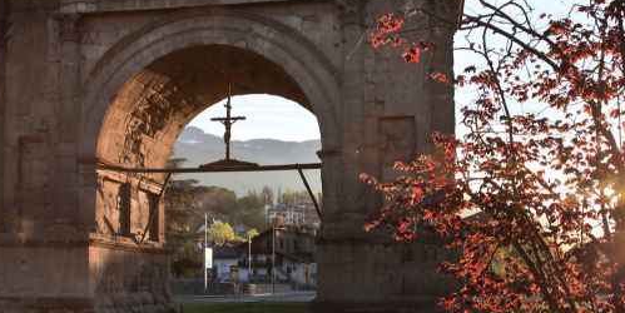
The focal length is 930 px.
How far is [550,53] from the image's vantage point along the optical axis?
21.5 ft

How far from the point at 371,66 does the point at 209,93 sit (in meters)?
5.99

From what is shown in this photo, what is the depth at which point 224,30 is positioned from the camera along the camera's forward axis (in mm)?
19729

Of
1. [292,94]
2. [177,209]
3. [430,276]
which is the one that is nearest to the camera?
[430,276]

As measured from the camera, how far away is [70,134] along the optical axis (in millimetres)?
20314

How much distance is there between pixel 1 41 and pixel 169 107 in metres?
4.19

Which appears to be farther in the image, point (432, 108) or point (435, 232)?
point (432, 108)

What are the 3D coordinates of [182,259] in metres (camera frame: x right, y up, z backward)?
(-8.13, -6.44, -58.36)

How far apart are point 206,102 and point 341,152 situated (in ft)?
21.0

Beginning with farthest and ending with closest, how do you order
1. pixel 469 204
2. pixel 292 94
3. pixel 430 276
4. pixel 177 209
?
pixel 177 209, pixel 292 94, pixel 430 276, pixel 469 204

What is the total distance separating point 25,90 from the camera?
20.8 meters

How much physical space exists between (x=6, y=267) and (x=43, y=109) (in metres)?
3.51

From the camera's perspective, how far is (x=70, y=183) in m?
20.2

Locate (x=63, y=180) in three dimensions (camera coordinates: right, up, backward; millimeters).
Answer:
(-5404, -527, -20263)

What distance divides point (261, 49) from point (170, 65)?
8.15 ft

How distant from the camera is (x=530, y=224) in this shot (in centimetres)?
635

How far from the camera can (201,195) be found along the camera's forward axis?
58.3m

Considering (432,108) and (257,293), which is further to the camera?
(257,293)

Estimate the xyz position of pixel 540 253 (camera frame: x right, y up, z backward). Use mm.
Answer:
(1764, -750, -7195)

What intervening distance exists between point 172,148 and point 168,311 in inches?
170

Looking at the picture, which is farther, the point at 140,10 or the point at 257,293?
the point at 257,293

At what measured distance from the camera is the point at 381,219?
7.03m

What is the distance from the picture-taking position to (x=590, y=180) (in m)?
5.83
